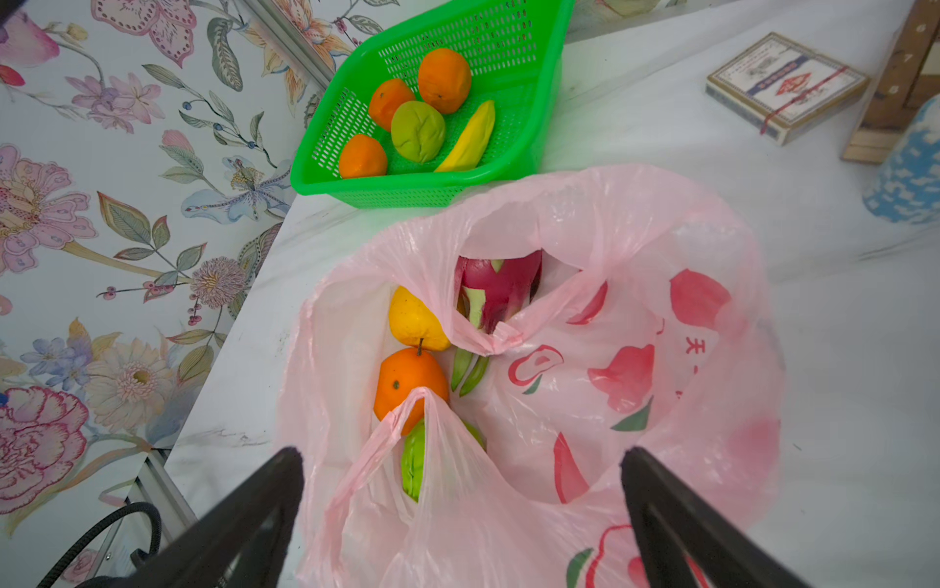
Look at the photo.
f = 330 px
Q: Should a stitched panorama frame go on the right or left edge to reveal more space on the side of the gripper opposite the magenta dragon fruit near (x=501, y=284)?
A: left
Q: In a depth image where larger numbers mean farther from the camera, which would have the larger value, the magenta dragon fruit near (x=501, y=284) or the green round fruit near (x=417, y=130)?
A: the green round fruit
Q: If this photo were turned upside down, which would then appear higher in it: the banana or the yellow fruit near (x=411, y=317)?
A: the yellow fruit
